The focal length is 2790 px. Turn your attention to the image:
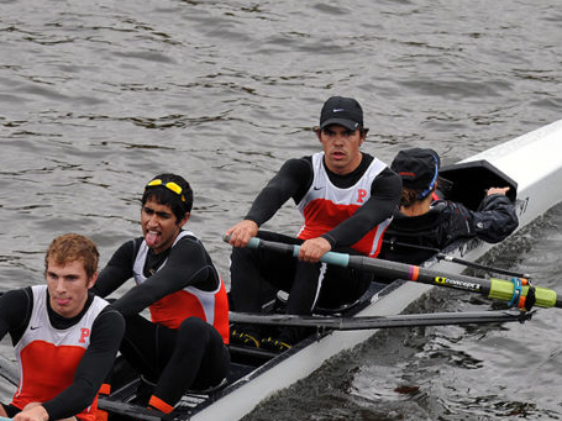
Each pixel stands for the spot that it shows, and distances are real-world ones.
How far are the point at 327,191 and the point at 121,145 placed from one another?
321 inches

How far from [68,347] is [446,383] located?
6308 mm

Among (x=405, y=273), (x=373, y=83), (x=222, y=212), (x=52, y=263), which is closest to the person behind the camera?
(x=52, y=263)

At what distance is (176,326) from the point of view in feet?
61.4

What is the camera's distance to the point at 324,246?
65.7 feet

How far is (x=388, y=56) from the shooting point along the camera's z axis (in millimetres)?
34840

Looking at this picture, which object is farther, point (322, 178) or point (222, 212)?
point (222, 212)

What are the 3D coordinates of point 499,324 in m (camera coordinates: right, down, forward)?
(1.85, 0.96, 23.66)

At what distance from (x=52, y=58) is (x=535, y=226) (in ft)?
25.9

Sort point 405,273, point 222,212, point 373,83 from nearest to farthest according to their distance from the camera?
point 405,273
point 222,212
point 373,83

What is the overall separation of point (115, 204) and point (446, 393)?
6.08 meters

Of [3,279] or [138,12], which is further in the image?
[138,12]

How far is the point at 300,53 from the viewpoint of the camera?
113 feet

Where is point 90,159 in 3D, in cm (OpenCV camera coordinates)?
(-193, -51, 2826)

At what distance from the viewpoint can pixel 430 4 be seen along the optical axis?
38.0m

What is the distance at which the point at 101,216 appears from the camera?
2593cm

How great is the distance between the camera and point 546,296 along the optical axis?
20383 mm

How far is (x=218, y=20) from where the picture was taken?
1402 inches

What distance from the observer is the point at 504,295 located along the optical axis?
20401 mm

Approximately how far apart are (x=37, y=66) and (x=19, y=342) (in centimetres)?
1628

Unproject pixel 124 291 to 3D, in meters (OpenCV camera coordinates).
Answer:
(-1.32, 0.69, 23.53)

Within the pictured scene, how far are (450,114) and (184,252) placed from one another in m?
14.5

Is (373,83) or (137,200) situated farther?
(373,83)
